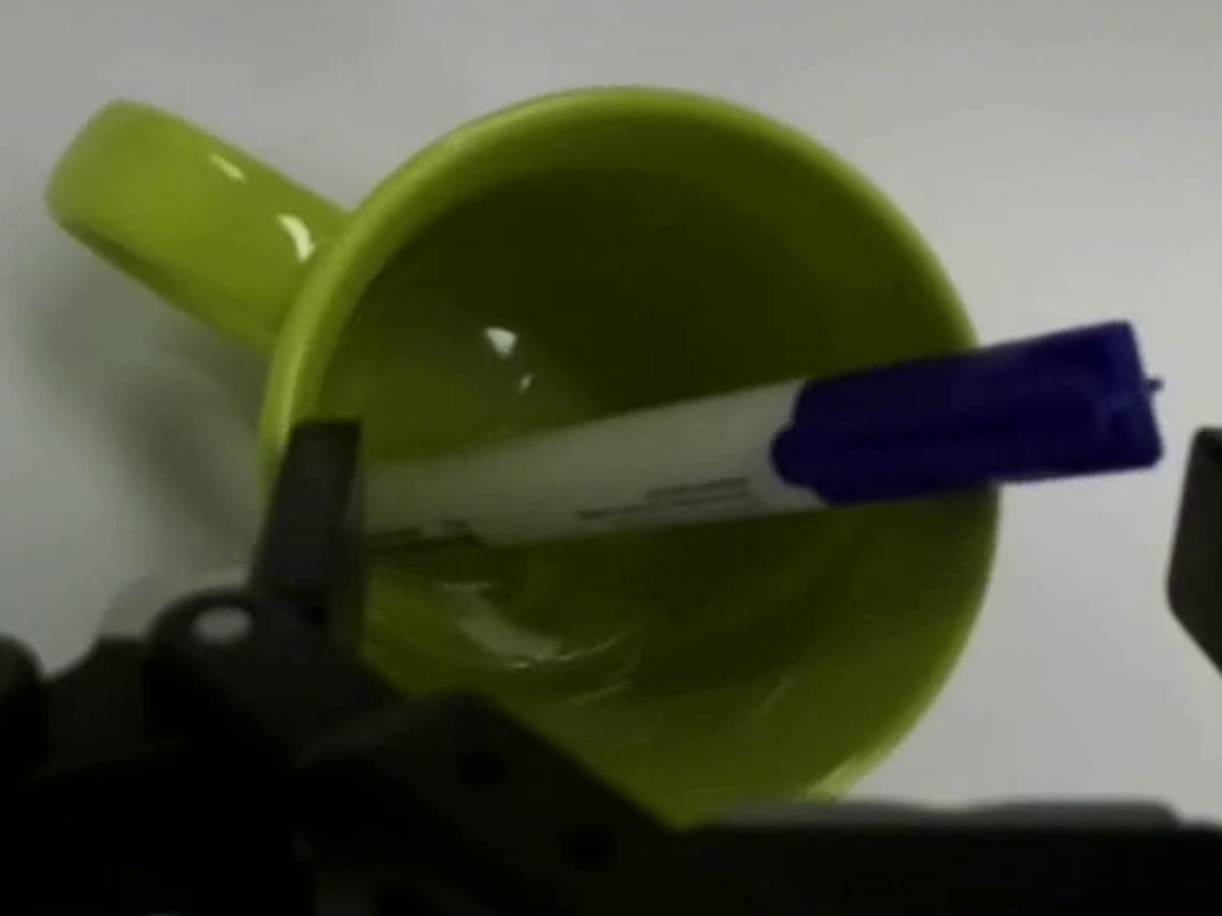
Which is farther out, the blue cap located at (1026,412) or the mug located at (621,251)? Answer: the mug
